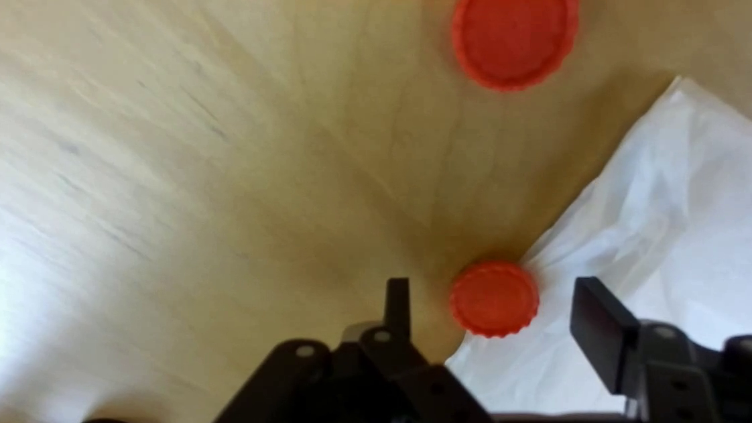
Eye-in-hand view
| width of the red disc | 0.033 m |
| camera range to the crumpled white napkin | 0.174 m |
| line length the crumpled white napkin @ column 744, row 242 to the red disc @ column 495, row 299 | 0.090 m |
